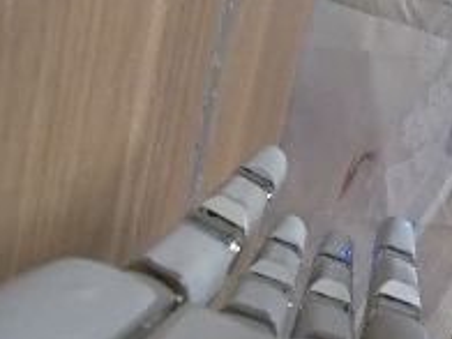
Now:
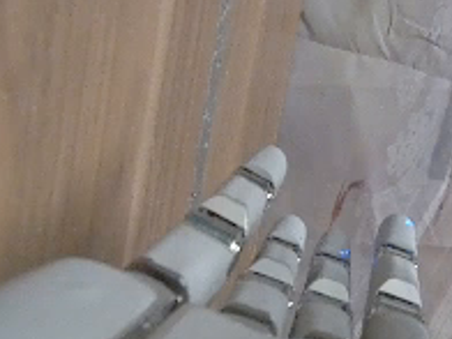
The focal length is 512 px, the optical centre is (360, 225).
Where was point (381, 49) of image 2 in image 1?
[403, 13]
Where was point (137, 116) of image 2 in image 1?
[136, 42]
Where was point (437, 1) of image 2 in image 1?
out of view
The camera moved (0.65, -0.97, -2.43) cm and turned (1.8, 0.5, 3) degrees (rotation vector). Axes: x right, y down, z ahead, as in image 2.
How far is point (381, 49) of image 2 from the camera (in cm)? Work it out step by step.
In image 1: (403, 13)
Lens distortion: small, but non-square pixels can throw off triangulation
Depth ≈ 54.1 cm
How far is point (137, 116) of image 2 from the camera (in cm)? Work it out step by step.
In image 1: (136, 42)
Lens distortion: small, but non-square pixels can throw off triangulation
Depth ≈ 21.1 cm
